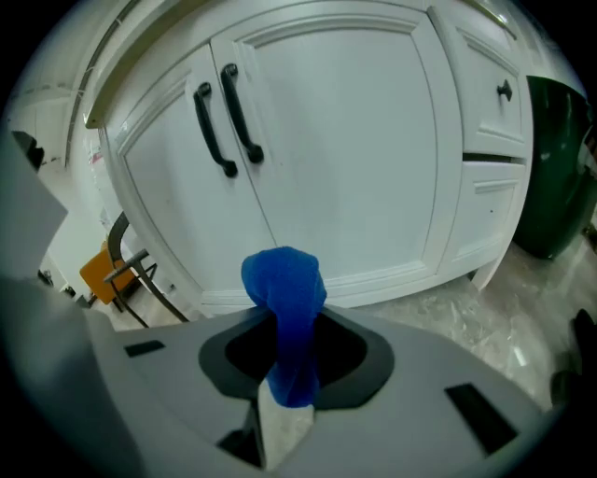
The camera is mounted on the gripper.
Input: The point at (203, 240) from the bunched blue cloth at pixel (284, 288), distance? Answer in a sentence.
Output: My estimate is 21.6 cm.
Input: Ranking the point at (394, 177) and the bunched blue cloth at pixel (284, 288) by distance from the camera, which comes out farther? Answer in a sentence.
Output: The point at (394, 177) is the more distant one.
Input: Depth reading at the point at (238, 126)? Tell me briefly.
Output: Approximately 11.4 cm.
